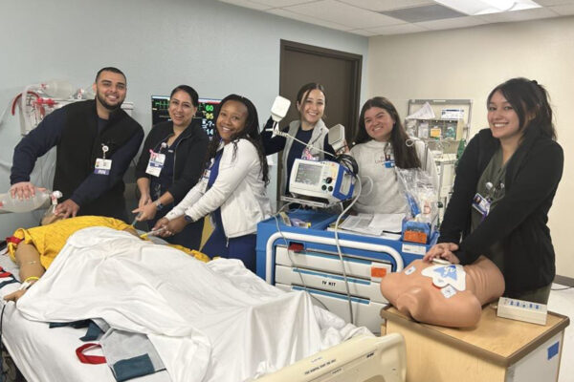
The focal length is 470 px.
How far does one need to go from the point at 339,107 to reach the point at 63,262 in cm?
355

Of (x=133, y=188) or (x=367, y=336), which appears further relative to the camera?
(x=133, y=188)

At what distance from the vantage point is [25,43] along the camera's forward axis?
270 cm

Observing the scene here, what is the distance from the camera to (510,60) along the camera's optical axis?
402cm

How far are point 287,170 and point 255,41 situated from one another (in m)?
1.58

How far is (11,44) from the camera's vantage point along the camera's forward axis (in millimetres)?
2648

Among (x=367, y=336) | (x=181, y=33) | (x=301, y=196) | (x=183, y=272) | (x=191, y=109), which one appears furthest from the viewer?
(x=181, y=33)

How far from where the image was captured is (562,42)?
3.72 metres

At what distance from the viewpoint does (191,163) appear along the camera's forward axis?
270 centimetres

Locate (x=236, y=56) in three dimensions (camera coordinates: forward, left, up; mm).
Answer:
(3768, 406, 1087)

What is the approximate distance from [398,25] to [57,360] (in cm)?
382

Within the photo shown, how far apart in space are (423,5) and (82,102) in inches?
98.4

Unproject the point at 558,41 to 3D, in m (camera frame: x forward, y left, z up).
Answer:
(3.74, -2.17, 1.20)

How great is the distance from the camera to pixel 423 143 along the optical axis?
2355 mm

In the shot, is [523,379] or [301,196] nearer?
[523,379]

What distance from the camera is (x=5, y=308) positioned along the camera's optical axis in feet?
5.87

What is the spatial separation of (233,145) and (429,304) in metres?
1.24

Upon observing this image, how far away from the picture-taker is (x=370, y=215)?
2189 mm

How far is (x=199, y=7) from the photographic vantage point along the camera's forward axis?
3451mm

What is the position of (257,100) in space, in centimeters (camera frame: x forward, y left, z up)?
(399, 25, 77)

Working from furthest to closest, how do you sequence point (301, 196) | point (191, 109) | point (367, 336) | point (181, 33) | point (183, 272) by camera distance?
1. point (181, 33)
2. point (191, 109)
3. point (301, 196)
4. point (183, 272)
5. point (367, 336)

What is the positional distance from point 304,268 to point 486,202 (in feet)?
2.60

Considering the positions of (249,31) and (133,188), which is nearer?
(133,188)
